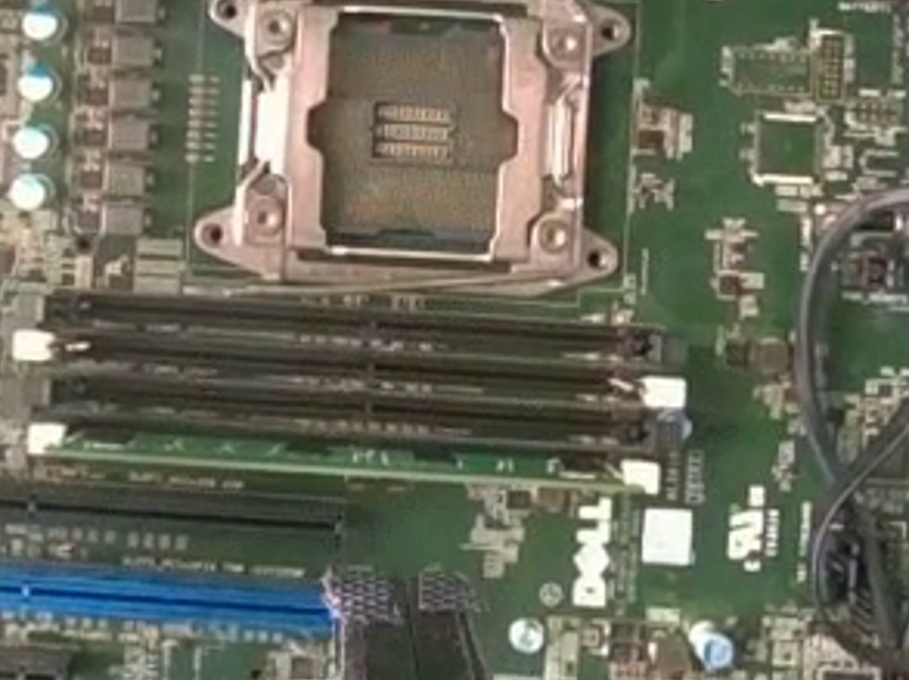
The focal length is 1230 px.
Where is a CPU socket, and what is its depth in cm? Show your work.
Location: (411, 104)
Edges: (242, 124), (583, 132)
Size in pixels = sqrt((583 - 242)^2 + (132 - 124)^2) = 341 px
True size ≈ 8.4 cm
Distance = focal length * true size / size in pixels = 1230 * 8.4 / 341 = 30.3 cm
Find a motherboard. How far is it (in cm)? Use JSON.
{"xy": [349, 150], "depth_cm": 30.2}
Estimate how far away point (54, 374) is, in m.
0.299
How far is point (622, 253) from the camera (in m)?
0.303
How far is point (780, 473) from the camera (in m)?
0.301
